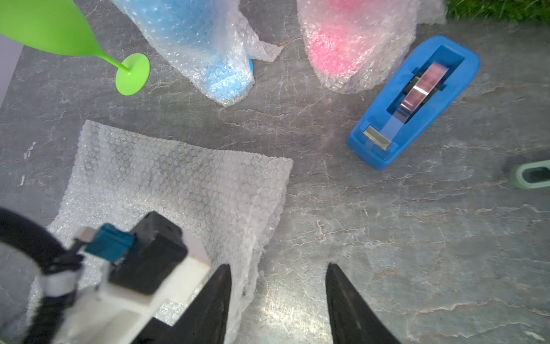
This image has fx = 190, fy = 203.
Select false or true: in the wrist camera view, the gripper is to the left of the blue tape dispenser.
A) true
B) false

A)

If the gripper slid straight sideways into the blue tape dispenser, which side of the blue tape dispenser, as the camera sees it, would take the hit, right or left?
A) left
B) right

A)

